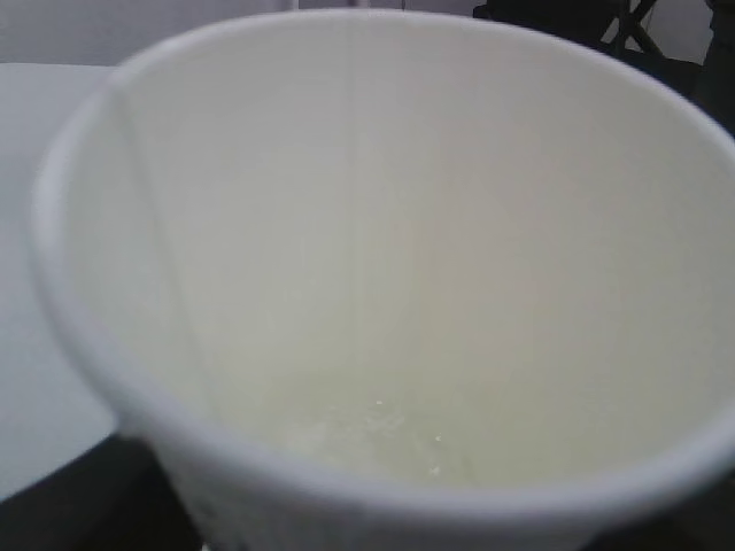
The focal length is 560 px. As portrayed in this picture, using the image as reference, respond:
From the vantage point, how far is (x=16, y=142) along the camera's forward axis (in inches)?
17.57

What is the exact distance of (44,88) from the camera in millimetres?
537

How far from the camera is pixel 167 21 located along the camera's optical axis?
0.661 m

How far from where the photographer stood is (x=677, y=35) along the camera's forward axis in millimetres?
2085

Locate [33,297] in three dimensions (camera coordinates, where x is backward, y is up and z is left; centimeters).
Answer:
(-30.1, -2.2, 17.6)

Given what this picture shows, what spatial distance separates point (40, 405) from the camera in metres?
0.246

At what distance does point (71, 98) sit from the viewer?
1.708 ft

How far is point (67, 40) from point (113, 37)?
47 mm

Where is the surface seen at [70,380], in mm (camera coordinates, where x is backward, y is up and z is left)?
(-258, -56, 134)

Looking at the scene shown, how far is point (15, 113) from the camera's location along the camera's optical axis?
1.614ft

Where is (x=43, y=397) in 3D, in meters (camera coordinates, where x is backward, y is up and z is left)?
(-0.250, -0.062, 0.142)

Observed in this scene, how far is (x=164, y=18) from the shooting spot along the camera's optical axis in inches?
25.98

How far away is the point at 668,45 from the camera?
2145 mm
